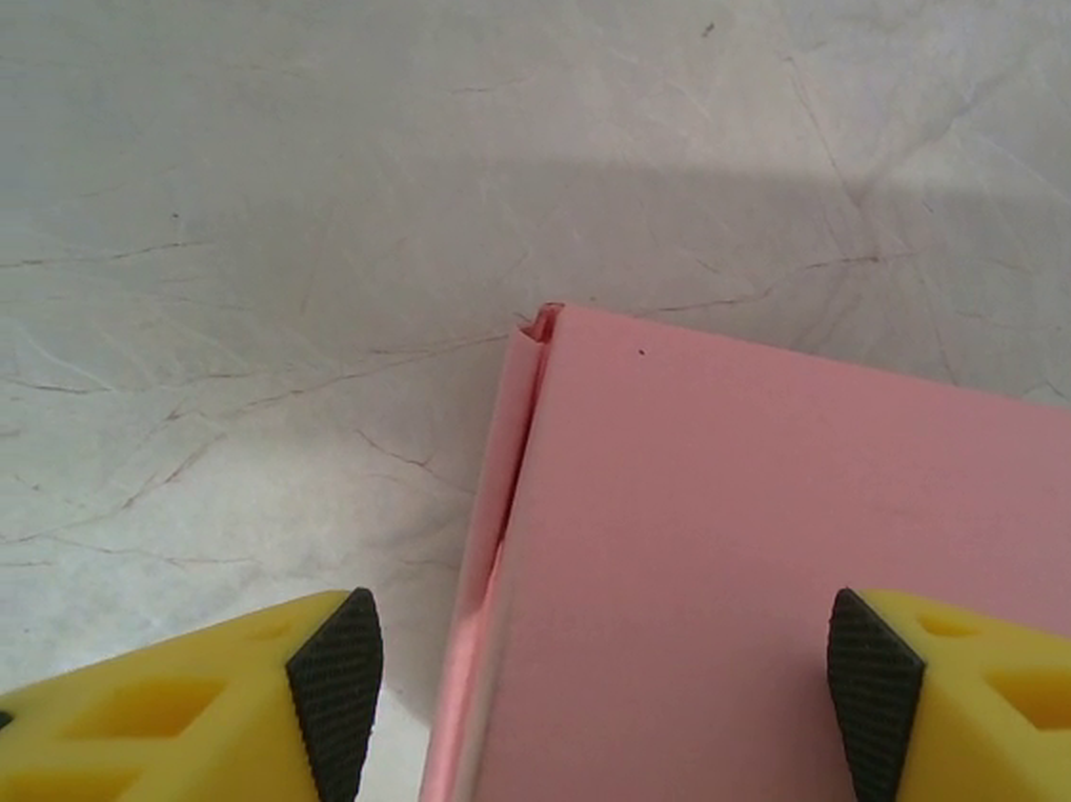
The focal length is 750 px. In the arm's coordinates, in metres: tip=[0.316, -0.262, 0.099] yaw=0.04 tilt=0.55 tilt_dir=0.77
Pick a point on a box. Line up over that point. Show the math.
Box: pixel (818, 555)
Going straight down, the gripper lands at: (585, 612)
Offset right in the image: about 0.034 m
Offset up in the image: about 0.004 m
Image right, in the arm's axes = (cos(yaw), sin(yaw)) = (cos(0.04), sin(0.04)) = (0.999, 0.040)
Image up, in the arm's axes = (-sin(yaw), cos(yaw)) = (-0.040, 0.999)
Move = offset right * image right + offset up * image up = 0.034 * (0.999, 0.040) + 0.004 * (-0.040, 0.999) = (0.034, 0.005) m
New position = tip + move = (0.316, -0.262) + (0.034, 0.005) = (0.350, -0.257) m
Length of the move = sqrt(0.034^2 + 0.005^2) = 0.034 m
Lined up to begin with (within 0.02 m)? 0.034 >= 0.02, so no
